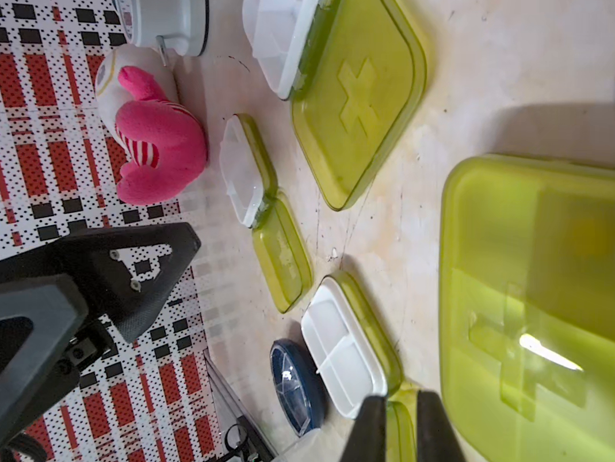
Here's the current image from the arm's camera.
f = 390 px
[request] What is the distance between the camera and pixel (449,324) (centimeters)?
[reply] 13.0 cm.
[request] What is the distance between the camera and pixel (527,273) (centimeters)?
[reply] 9.5 cm.
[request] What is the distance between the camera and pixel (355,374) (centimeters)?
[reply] 21.2 cm.
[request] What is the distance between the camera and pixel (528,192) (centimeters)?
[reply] 9.1 cm.
